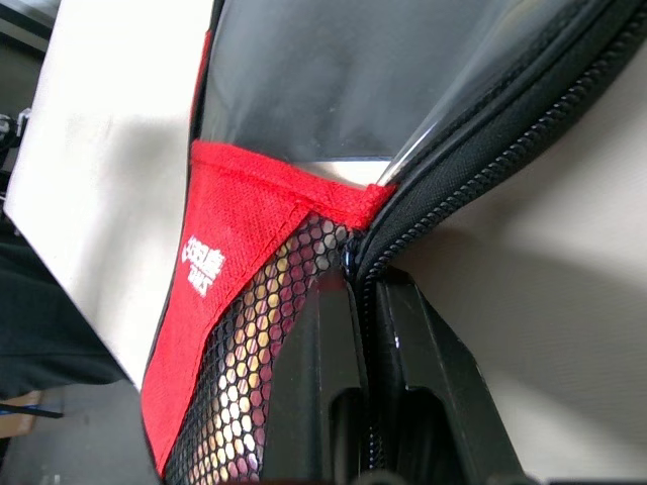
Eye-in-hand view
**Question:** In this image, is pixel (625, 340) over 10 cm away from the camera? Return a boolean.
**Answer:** false

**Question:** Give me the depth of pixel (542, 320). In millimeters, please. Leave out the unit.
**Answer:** 83

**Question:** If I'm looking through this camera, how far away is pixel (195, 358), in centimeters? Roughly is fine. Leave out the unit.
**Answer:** 13

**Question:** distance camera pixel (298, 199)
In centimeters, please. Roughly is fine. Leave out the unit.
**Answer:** 10

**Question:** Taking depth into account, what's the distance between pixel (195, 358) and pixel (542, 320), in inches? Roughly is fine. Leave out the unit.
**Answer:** 4

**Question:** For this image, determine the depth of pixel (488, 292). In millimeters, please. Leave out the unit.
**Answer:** 89

